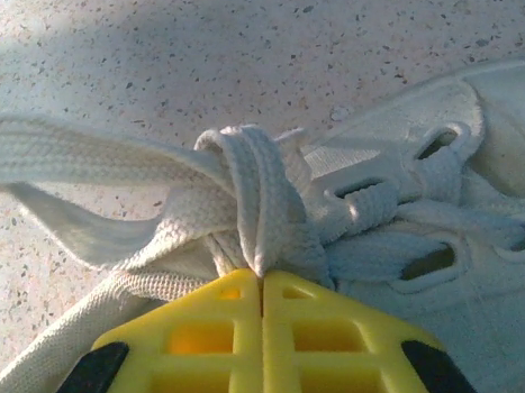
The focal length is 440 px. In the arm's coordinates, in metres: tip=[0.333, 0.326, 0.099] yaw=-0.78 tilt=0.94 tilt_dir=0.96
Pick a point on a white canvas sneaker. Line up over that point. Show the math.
White canvas sneaker: pixel (453, 210)
Spot straight below the gripper: (316, 319)
Offset right in the image ≈ 0.045 m
Offset up in the image ≈ 0.021 m
Image right, in the arm's axes = (cos(yaw), sin(yaw)) = (cos(-0.78), sin(-0.78)) = (0.711, -0.703)
Image up, in the arm's axes = (-sin(yaw), cos(yaw)) = (0.703, 0.711)
Move = offset right × image right + offset up × image up = 0.045 × (0.711, -0.703) + 0.021 × (0.703, 0.711) = (0.047, -0.017) m
New position = tip + move = (0.333, 0.326) + (0.047, -0.017) = (0.380, 0.309) m
Length of the move = √(0.047² + (-0.017)²) = 0.050 m
Lined up before the move (within 0.02 m)? 0.050 ≥ 0.02, so no
